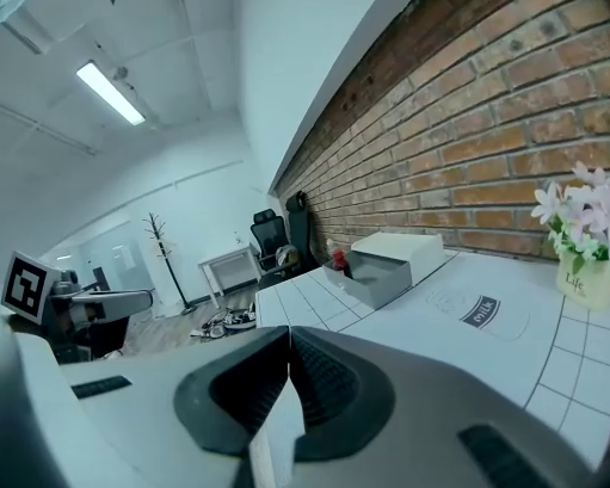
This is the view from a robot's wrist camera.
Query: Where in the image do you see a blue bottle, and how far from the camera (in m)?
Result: Not found
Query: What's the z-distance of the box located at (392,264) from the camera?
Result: 0.466m
